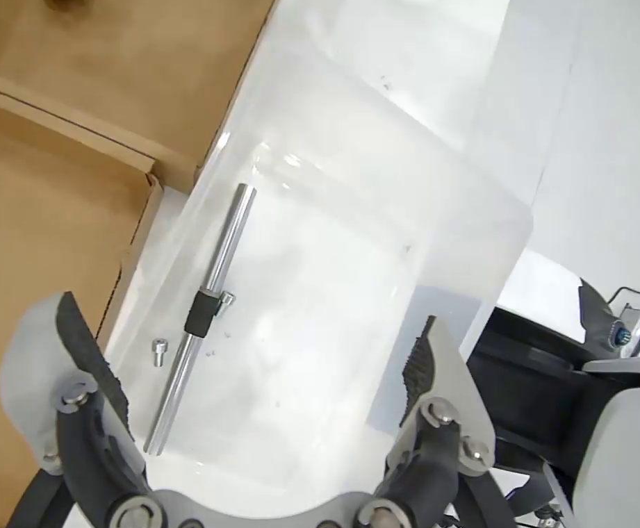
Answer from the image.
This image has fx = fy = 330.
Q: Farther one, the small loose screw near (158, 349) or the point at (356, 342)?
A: point at (356, 342)
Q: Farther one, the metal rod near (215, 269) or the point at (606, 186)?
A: point at (606, 186)
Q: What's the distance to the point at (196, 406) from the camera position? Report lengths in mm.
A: 252
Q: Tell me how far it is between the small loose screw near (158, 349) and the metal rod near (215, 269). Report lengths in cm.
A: 7.8
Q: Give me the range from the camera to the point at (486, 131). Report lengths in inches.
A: 45.1
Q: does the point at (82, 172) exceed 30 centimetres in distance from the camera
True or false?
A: False
